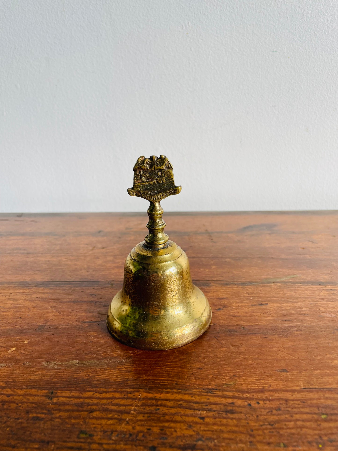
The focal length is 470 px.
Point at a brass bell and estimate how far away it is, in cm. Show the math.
Position in the image: (157, 275)
Edges: (153, 156), (159, 348)
Size in the image = √((159 - 153)² + (348 - 156)²) = 192 px
True size ≈ 10.2 cm
Distance from the camera = focal length · true size / size in the image = 470 · 10.2 / 192 = 25.0 cm
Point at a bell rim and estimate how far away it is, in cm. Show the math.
Position in the image: (162, 336)
Edges: (114, 337), (208, 328)
Size in the image = √((208 - 114)² + (337 - 328)²) = 94 px
True size ≈ 4.9 cm
Distance from the camera = focal length · true size / size in the image = 470 · 4.9 / 94 = 24.5 cm
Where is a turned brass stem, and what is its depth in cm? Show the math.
Position in the image: (156, 225)
Edges: (155, 200), (157, 246)
Size in the image = √((157 - 155)² + (246 - 200)²) = 46 px
True size ≈ 2.4 cm
Distance from the camera = focal length · true size / size in the image = 470 · 2.4 / 46 = 24.5 cm
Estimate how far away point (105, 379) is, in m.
0.224
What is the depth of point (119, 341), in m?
0.251
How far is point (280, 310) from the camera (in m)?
0.274
